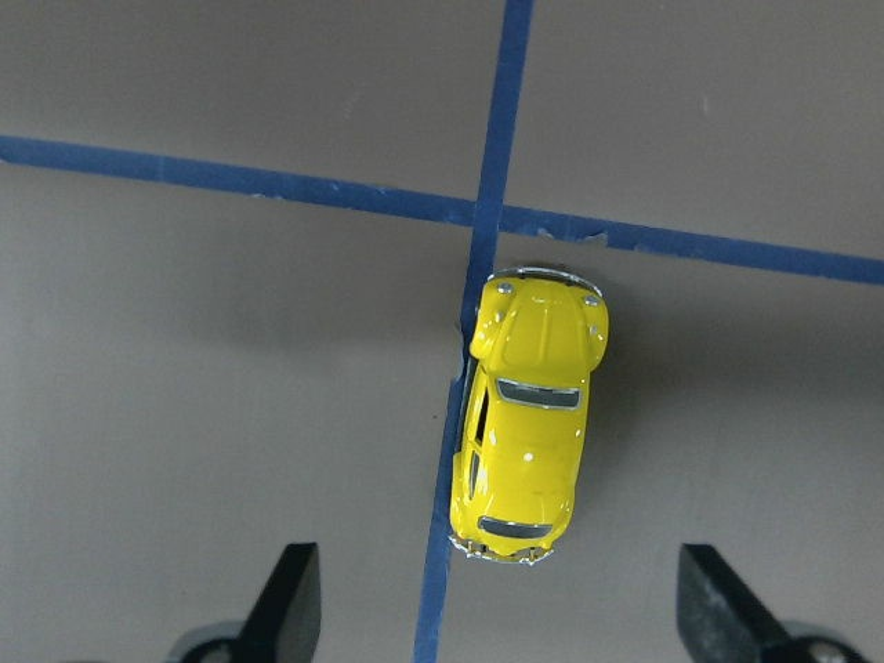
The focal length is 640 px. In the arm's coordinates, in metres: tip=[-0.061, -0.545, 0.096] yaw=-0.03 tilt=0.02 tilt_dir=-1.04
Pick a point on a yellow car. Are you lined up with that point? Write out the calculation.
Yellow car: at (539, 344)
Where the gripper would land: (481, 478)
Gap right in the image ≈ 0.021 m
Gap up in the image ≈ 0.045 m
Image right, in the arm's axes = (cos(yaw), sin(yaw)) = (cos(-0.03), sin(-0.03)) = (1.000, -0.030)
Image up, in the arm's axes = (-sin(yaw), cos(yaw)) = (0.030, 1.000)
Move = gap right * image right + gap up * image up = 0.021 * (1.000, -0.030) + 0.045 * (0.030, 1.000) = (0.022, 0.044) m
Goal = tip + move = (-0.061, -0.545) + (0.022, 0.044) = (-0.039, -0.501) m
Length of the move = sqrt(0.022^2 + 0.044^2) = 0.049 m
Lined up (within 0.02 m)? 0.049 >= 0.02, so no
